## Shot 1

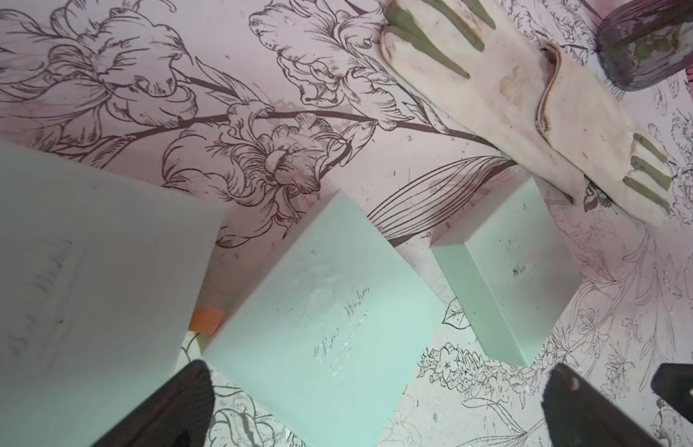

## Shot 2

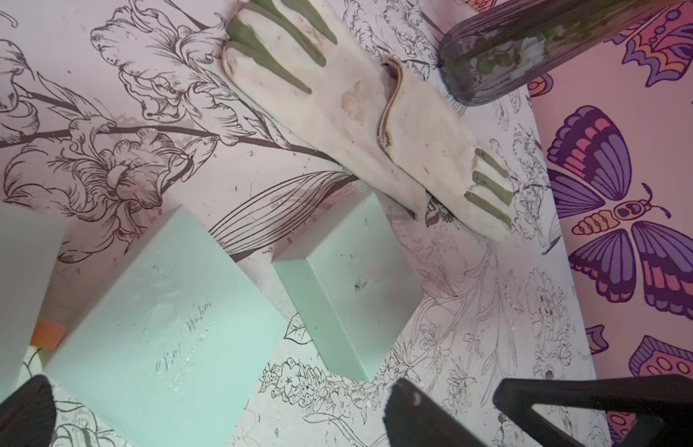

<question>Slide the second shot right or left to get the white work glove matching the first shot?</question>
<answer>right</answer>
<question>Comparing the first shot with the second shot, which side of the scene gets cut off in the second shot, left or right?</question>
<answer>left</answer>
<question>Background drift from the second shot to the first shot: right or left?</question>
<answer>right</answer>
